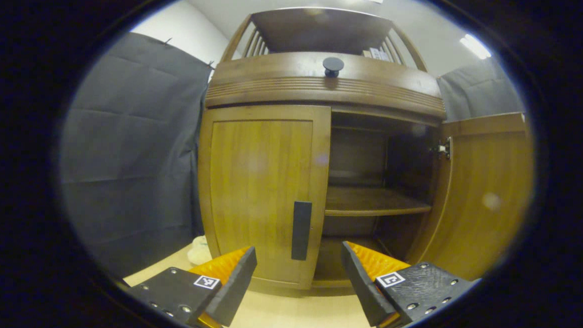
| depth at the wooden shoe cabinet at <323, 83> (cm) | 28.6 |
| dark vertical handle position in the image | <301, 230> |
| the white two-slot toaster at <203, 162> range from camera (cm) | white two-slot toaster not found |
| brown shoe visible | nope |
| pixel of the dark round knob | <333, 65> |
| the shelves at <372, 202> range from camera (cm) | 35.7 |
